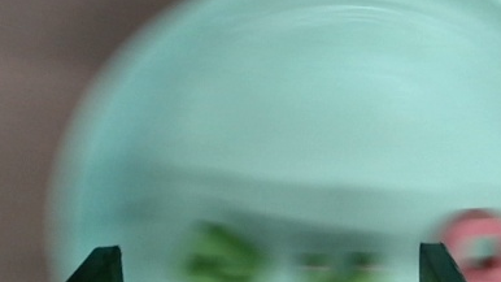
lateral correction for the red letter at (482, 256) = Right
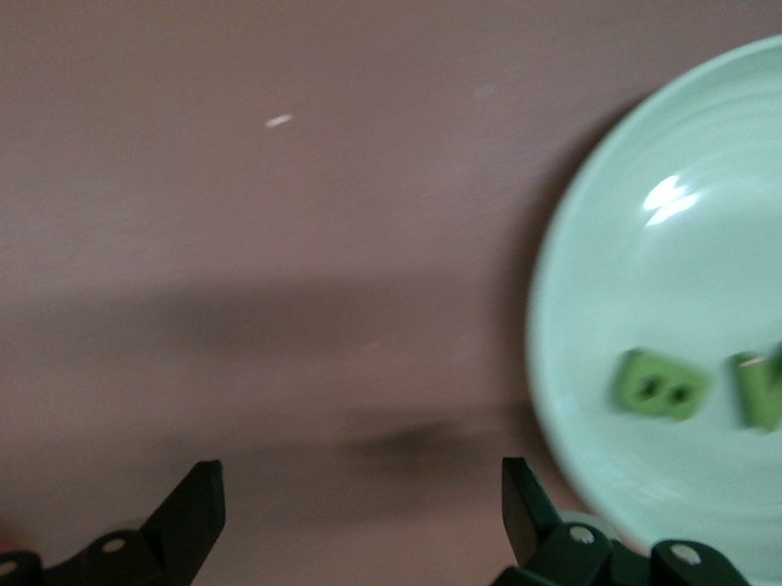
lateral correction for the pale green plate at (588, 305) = Right
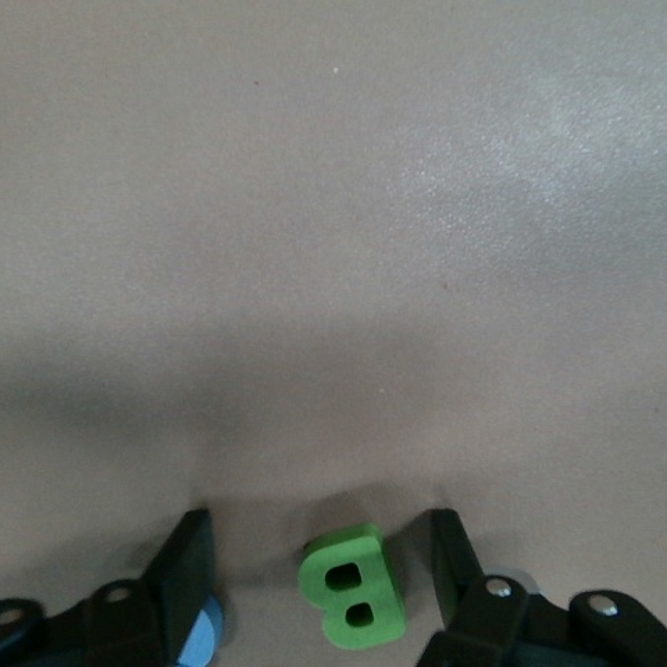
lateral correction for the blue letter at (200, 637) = Left
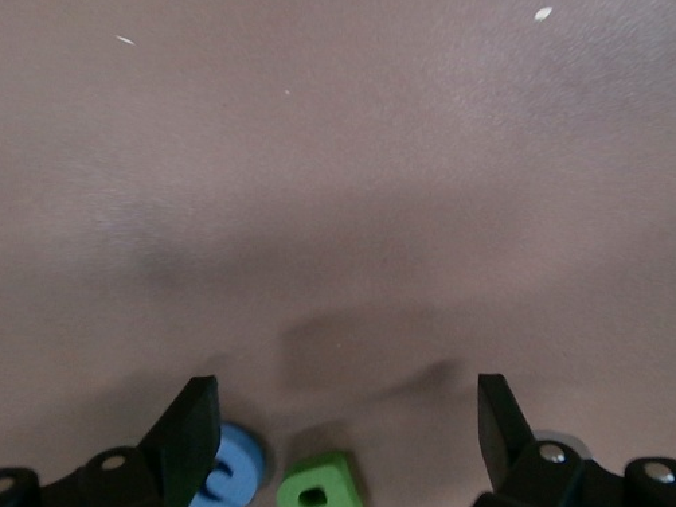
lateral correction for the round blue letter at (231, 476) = Left
